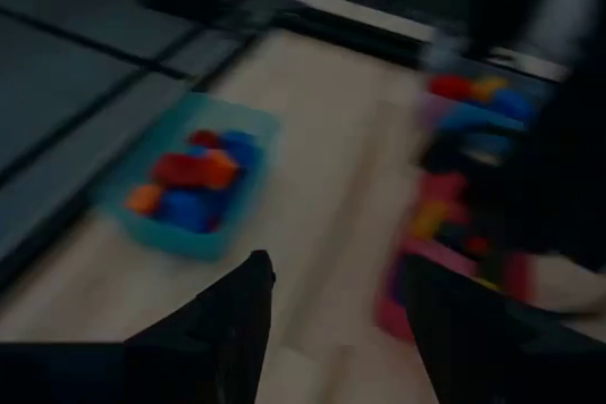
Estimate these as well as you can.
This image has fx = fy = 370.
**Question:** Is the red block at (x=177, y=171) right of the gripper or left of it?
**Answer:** Left.

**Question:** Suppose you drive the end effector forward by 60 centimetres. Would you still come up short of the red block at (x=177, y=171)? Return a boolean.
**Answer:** False

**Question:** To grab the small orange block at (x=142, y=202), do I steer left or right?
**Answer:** Left.

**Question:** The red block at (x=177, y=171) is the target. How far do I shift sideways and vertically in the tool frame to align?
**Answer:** Left: 15.0 centimetres, down: 4.2 centimetres.

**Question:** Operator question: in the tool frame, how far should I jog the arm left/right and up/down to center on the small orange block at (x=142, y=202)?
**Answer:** Left: 18.1 centimetres, down: 6.8 centimetres.

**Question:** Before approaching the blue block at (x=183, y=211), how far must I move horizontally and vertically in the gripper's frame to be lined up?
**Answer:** Left: 13.6 centimetres, down: 7.4 centimetres.

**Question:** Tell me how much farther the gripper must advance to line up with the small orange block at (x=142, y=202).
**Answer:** 25.9 centimetres.

